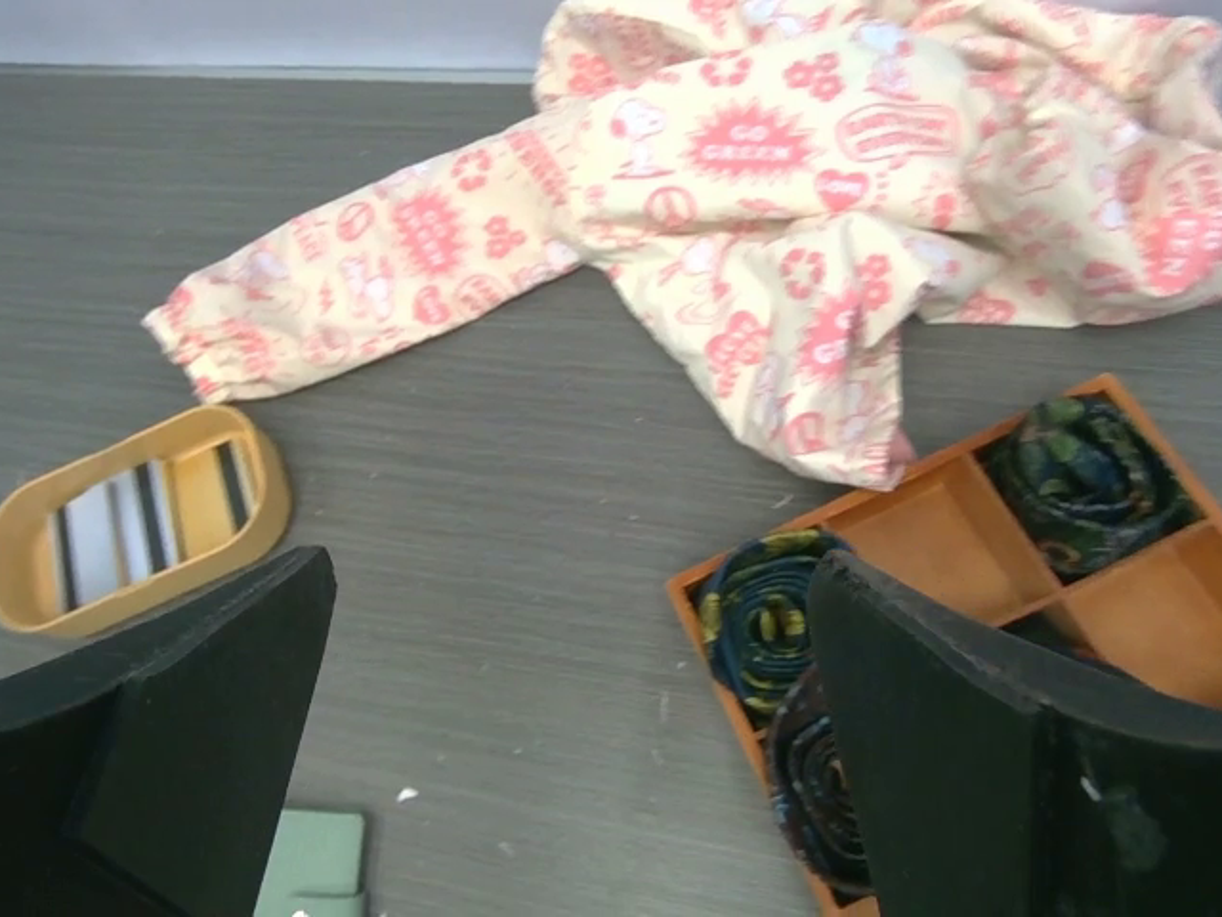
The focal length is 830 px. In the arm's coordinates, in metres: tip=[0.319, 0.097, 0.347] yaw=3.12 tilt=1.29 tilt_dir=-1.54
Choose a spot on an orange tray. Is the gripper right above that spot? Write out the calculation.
Orange tray: at (1188, 616)
Spot straight below the gripper: (679, 742)
Error right in the image ≈ 0.264 m
Error up in the image ≈ 0.055 m
Image right, in the arm's axes = (cos(yaw), sin(yaw)) = (cos(3.12), sin(3.12)) = (-1.000, 0.022)
Image up, in the arm's axes = (-sin(yaw), cos(yaw)) = (-0.022, -1.000)
Move = error right × image right + error up × image up = 0.264 × (-1.000, 0.022) + 0.055 × (-0.022, -1.000) = (-0.265, -0.049) m
Target = tip + move = (0.319, 0.097) + (-0.265, -0.049) = (0.054, 0.048) m
Distance to move = √((-0.265)² + (-0.049)²) = 0.269 m
Lined up (within 0.02 m)? 0.269 ≥ 0.02, so no
